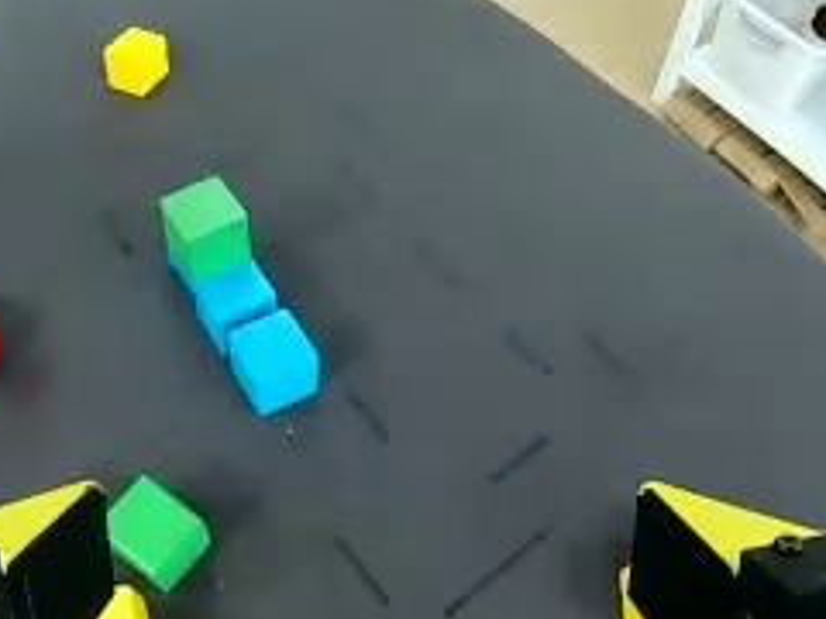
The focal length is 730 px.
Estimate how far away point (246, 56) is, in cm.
48.6
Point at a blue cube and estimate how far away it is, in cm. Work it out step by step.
Location: (273, 352)
Endpoints: (255, 320), (295, 400)
Size in pixels = sqrt((295 - 255)^2 + (400 - 320)^2) = 89 px
Actual size ≈ 3.9 cm
Depth = focal length * actual size / size in pixels = 730 * 3.9 / 89 = 32.0 cm
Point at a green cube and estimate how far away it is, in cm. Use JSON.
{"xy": [156, 531], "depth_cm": 24.4}
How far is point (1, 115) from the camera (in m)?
0.43
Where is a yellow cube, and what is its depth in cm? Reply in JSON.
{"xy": [135, 60], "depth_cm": 43.3}
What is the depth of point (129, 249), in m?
0.37
